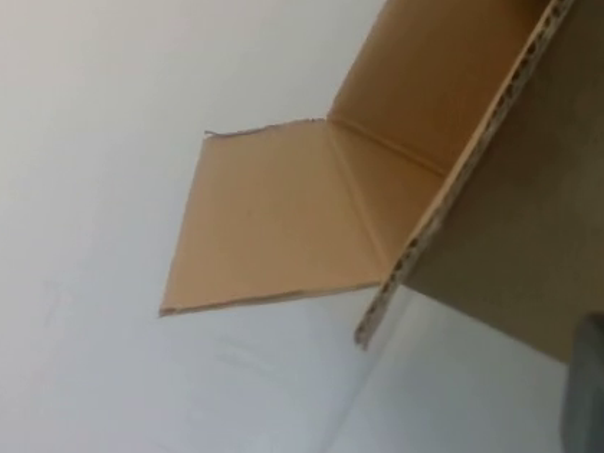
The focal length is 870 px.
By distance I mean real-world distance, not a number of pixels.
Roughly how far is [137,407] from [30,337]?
8.6cm

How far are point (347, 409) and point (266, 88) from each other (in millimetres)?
217

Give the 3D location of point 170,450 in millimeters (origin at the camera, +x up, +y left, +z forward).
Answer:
(-150, 88, 583)

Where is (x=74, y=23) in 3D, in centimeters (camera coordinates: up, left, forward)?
(13.5, 15.1, 57.5)

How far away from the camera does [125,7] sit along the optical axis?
0.57 metres

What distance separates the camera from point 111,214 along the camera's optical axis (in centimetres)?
57.9

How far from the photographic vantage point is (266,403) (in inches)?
22.74

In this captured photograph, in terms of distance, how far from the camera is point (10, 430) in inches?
23.15

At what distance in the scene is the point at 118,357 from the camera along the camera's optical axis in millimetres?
583

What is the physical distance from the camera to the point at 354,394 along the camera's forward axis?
0.57 meters

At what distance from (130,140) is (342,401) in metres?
0.22

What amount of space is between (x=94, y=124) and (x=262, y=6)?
13.6 cm

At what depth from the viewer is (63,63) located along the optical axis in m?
0.58

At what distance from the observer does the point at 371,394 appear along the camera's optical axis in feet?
1.87

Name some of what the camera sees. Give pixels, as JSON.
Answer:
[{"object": "brown corrugated cardboard box", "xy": [565, 117]}]
